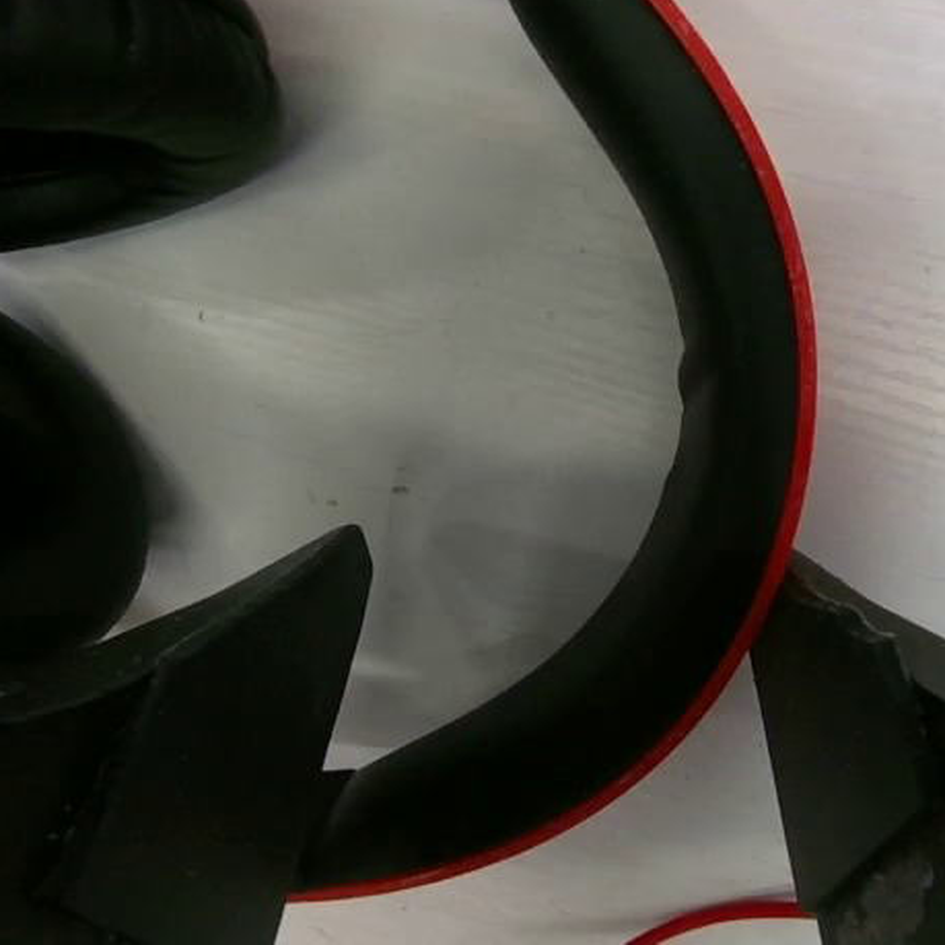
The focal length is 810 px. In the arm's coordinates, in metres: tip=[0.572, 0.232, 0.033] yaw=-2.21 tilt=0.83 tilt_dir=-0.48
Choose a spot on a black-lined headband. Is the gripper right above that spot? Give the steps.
Black-lined headband: pixel (731, 369)
Going straight down, the gripper lands at: (561, 545)
Offset right in the image ≈ 0.033 m
Offset up in the image ≈ 0.033 m
Image right, in the arm's axes = (cos(yaw), sin(yaw)) = (cos(-2.21), sin(-2.21)) = (-0.597, -0.803)
Image up, in the arm's axes = (-sin(yaw), cos(yaw)) = (0.803, -0.597)
Move = offset right · image right + offset up · image up = 0.033 · (-0.597, -0.803) + 0.033 · (0.803, -0.597) = (0.007, -0.046) m
New position = tip + move = (0.572, 0.232) + (0.007, -0.046) = (0.579, 0.186) m
Length of the move = √(0.007² + (-0.046)²) = 0.047 m
Lined up (within 0.02 m)? 0.047 ≥ 0.02, so no
